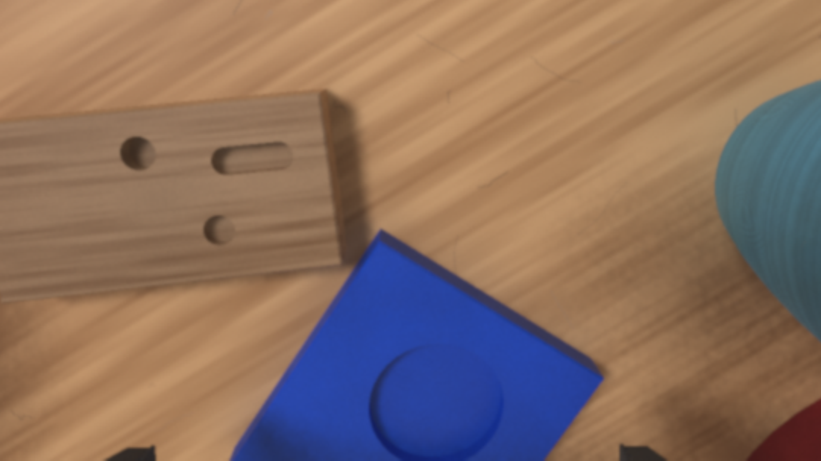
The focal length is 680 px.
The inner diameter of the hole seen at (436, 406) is 3.2cm.
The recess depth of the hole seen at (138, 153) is 0.5cm.
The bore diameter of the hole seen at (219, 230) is 0.7cm.
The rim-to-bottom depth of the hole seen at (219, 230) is 0.3cm.
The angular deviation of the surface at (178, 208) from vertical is 90°.
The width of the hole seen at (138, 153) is 0.7cm.
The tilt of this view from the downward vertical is 15°.
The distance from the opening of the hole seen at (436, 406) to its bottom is 0.5cm.
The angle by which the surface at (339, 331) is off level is 0°.
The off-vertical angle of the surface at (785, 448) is 10°.
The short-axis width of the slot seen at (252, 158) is 0.6cm.
